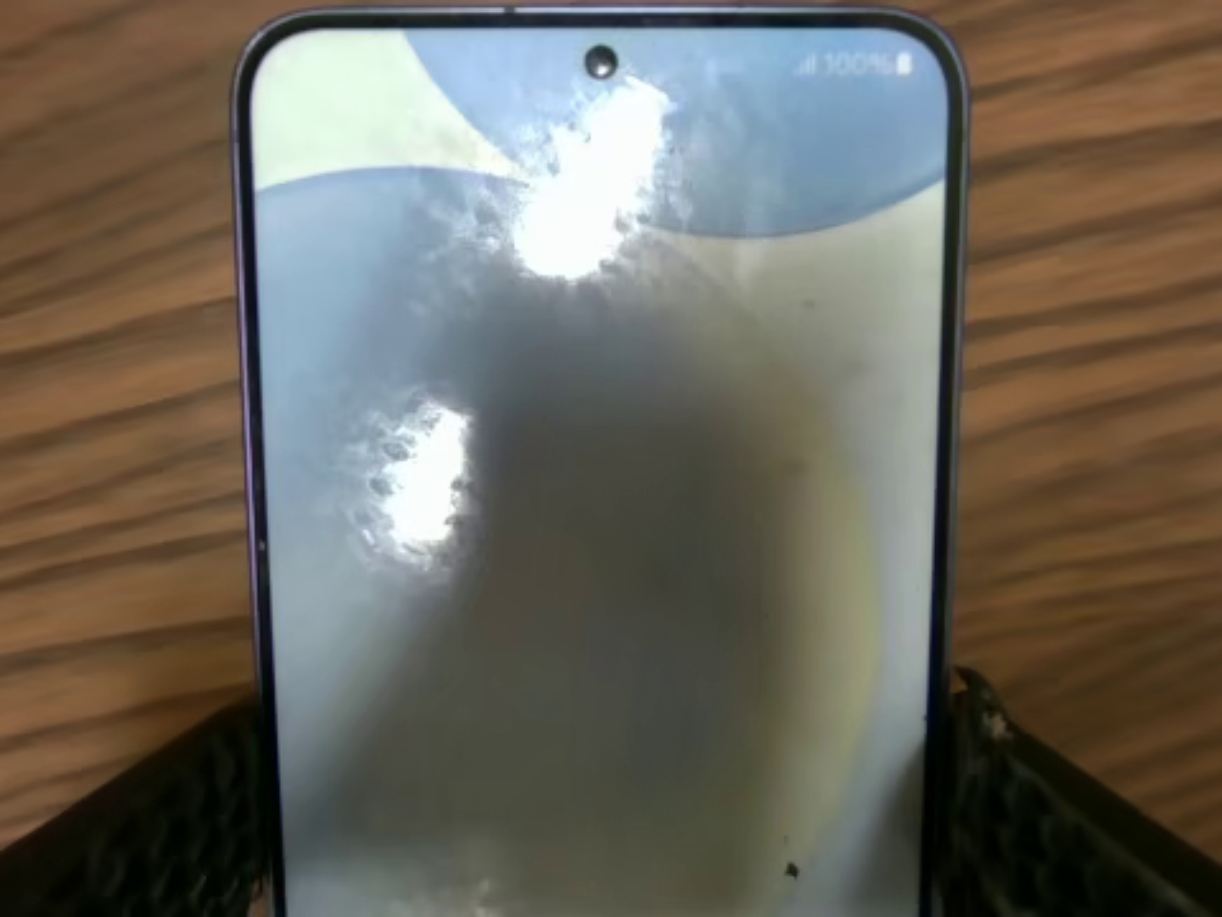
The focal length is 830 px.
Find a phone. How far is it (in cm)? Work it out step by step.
Position in the image: (602, 215)
Edge pixels: (248, 462), (953, 462)
Apparent size = 953 - 248 = 705 px
Physical size ≈ 8.0 cm
Distance from the camera = focal length × physical size / apparent size = 830 × 8.0 / 705 = 9.4 cm
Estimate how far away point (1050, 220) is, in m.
0.094
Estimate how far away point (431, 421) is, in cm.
9.2
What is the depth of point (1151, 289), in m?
0.095
